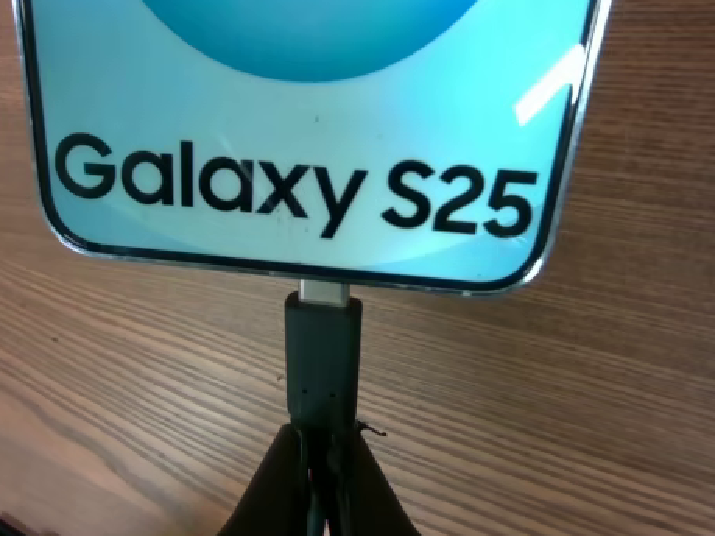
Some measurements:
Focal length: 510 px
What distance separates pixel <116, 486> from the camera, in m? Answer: 0.356
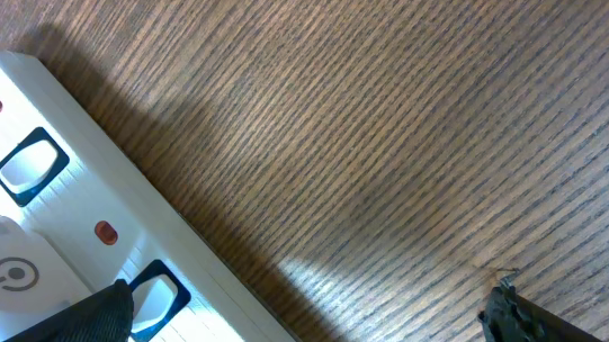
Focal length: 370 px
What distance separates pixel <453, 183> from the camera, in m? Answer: 0.097
